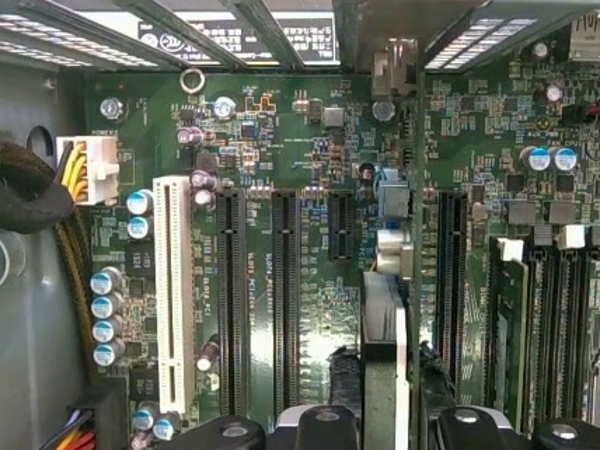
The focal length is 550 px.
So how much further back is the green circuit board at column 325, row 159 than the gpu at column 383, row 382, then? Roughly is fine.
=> 7cm
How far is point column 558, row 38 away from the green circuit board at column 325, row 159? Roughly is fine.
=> 9cm
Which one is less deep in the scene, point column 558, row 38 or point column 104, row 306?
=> Point column 558, row 38
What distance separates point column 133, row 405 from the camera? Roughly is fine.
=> 22cm
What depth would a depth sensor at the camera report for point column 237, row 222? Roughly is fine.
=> 21cm
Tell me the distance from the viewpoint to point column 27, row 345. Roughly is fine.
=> 19cm
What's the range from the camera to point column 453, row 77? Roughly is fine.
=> 19cm
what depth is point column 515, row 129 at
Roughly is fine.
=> 20cm
